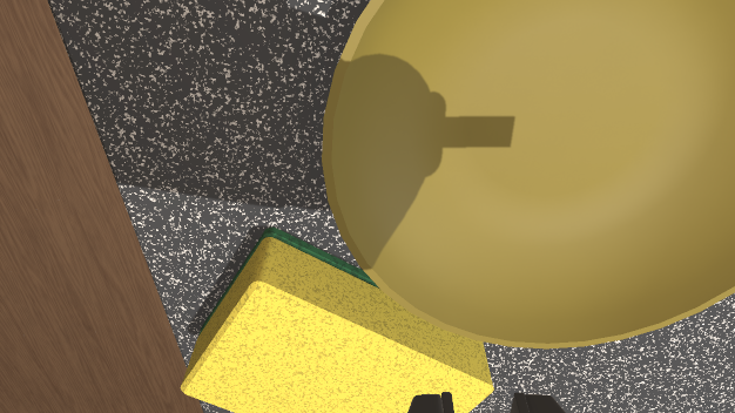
Of pixel (x=345, y=238) and the sponge near (x=324, y=343), the more remote from the camera is the sponge near (x=324, y=343).
Pixel (x=292, y=181) lies at roughly 217mm from the camera.
When pixel (x=419, y=153) and pixel (x=24, y=290) are compared by camera distance, the farther is pixel (x=24, y=290).
The picture puts the bowl near (x=543, y=161) at a depth of 208mm.
